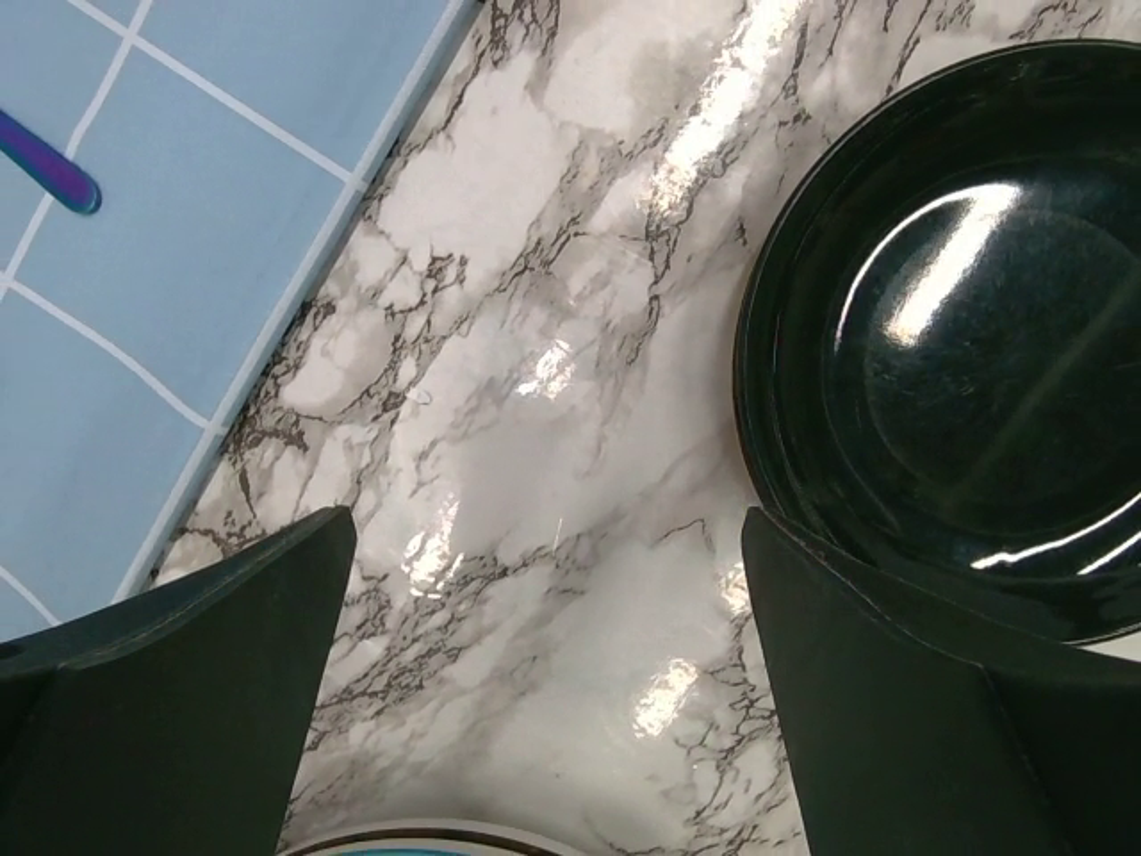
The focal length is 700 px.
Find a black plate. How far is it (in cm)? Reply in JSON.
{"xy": [936, 361], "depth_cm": 18.9}
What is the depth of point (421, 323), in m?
0.206
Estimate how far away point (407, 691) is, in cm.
21.9
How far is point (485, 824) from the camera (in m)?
0.210
